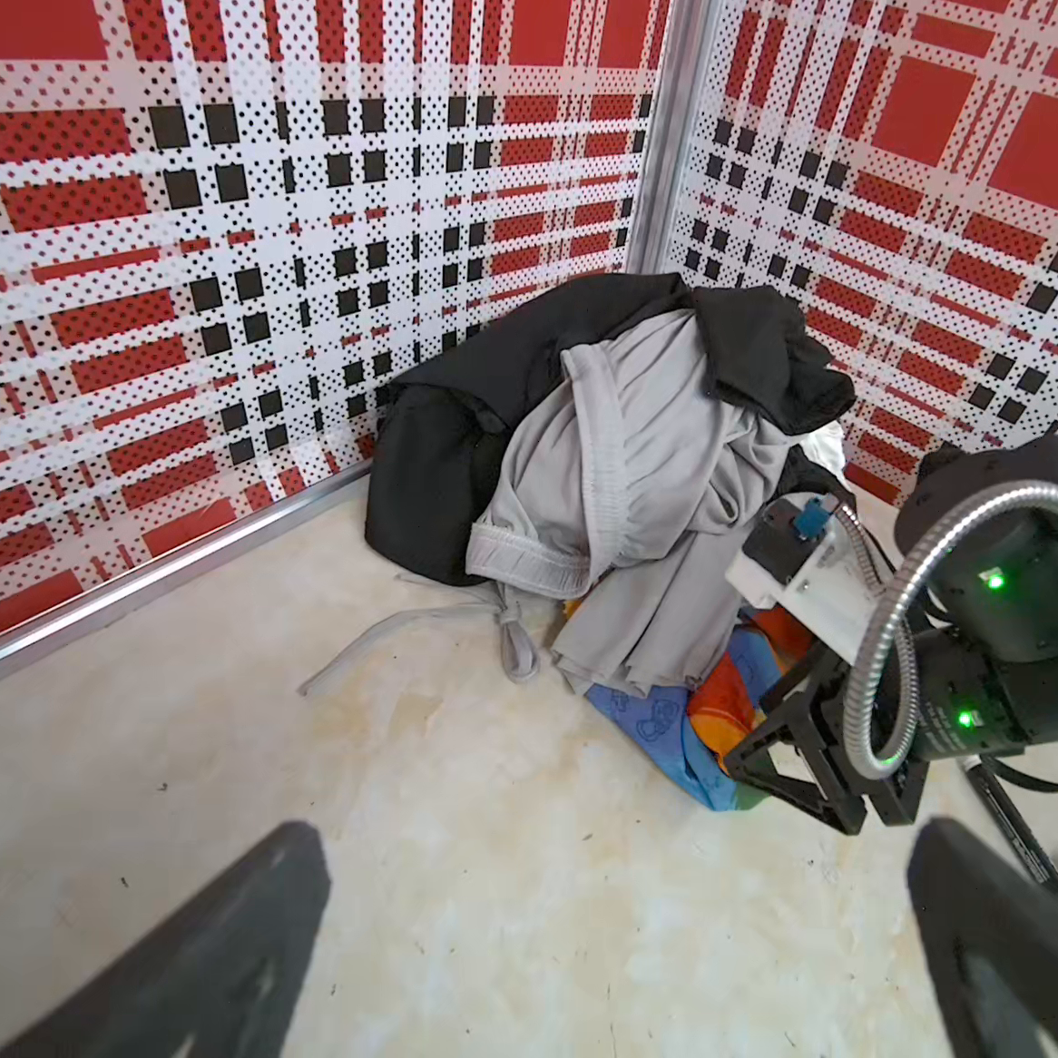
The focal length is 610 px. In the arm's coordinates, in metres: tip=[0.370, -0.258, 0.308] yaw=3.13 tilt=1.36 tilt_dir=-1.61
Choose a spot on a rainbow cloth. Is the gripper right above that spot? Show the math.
Rainbow cloth: at (721, 694)
Going straight down, the gripper lands: below the picture
Gap right in the picture ≈ 0.099 m
Gap up in the picture ≈ 0.189 m
Picture right, in the arm's axes = (cos(yaw), sin(yaw)) = (cos(3.13), sin(3.13)) = (-1.000, 0.012)
Picture up, in the arm's axes = (-sin(yaw), cos(yaw)) = (-0.012, -1.000)
Move = gap right × picture right + gap up × picture up = 0.099 × (-1.000, 0.012) + 0.189 × (-0.012, -1.000) = (-0.101, -0.188) m
Goal = tip + move = (0.370, -0.258) + (-0.101, -0.188) = (0.269, -0.446) m
Length of the move = √((-0.101)² + (-0.188)²) = 0.213 m
Lined up (within 0.02 m)? 0.213 ≥ 0.02, so no
